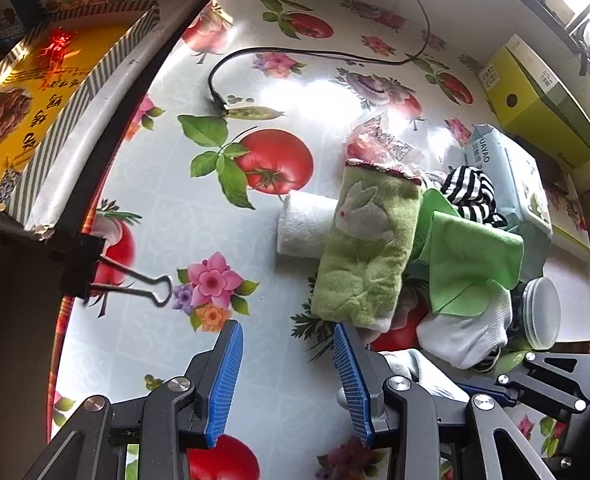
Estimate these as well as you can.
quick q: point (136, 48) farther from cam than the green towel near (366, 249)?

Yes

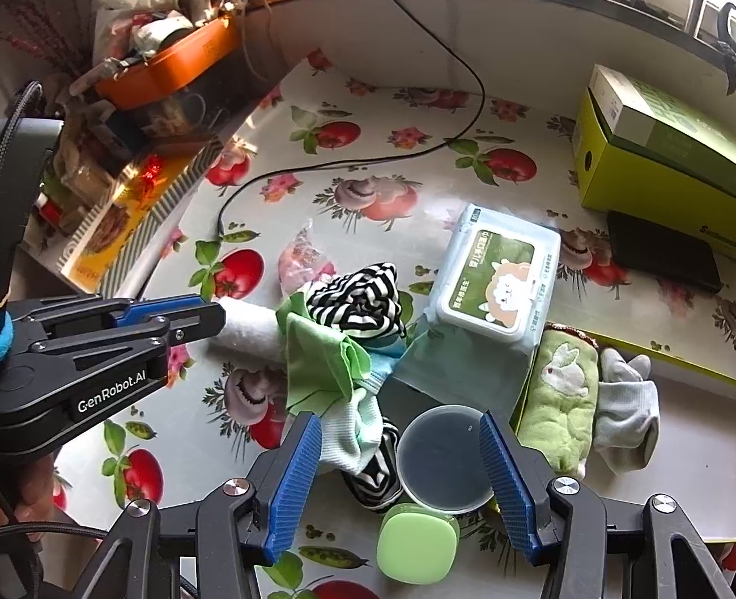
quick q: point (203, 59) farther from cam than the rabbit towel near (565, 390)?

Yes

